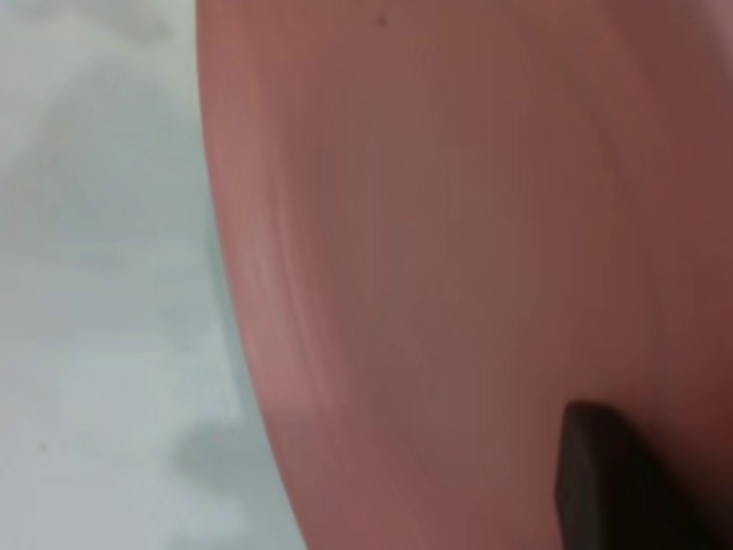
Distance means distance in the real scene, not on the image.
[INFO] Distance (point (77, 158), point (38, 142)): 20 millimetres.
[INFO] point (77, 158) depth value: 358 millimetres.
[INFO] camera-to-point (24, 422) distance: 325 millimetres.
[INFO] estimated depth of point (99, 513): 324 millimetres.
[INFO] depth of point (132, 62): 377 millimetres.
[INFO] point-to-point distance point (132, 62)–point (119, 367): 163 millimetres.
